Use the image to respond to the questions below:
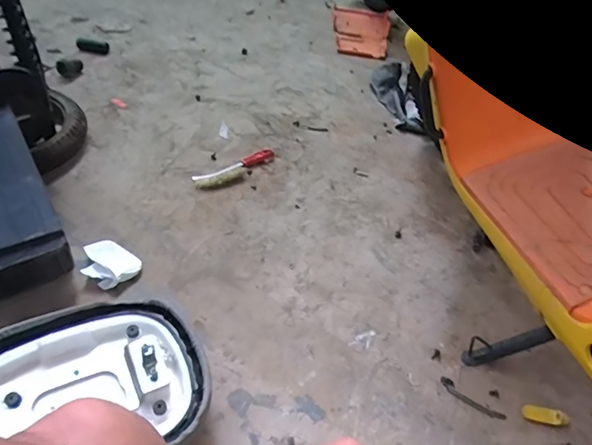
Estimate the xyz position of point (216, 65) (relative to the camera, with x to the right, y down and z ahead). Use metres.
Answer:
(-0.240, -0.473, 1.432)

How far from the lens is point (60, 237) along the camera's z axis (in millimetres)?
756

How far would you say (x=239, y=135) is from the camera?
1.245m

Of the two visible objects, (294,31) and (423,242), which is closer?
(423,242)

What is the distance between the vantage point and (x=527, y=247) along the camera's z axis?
2.484 feet

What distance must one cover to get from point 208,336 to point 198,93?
0.767 meters

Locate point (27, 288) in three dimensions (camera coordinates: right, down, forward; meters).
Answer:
(-0.464, 0.115, 0.816)

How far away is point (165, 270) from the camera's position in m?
0.910

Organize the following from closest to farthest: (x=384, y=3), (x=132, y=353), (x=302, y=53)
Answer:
(x=132, y=353) < (x=302, y=53) < (x=384, y=3)

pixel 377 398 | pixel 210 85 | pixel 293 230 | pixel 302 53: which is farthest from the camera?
pixel 302 53

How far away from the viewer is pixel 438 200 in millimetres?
1165

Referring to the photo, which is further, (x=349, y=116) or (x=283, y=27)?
(x=283, y=27)

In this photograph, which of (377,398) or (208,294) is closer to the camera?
(377,398)

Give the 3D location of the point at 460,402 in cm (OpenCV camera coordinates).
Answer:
(28.3, 30.8, 79.5)

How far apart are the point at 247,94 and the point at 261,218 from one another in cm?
47.7

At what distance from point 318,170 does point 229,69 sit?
474 millimetres

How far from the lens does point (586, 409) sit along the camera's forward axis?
81.3 centimetres

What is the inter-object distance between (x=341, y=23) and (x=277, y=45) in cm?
32.9

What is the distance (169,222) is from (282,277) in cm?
26.9

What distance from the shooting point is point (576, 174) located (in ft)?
2.681

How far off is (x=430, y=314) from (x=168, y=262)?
0.525 meters

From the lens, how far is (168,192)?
105.7cm

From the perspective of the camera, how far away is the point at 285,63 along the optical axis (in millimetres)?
1558
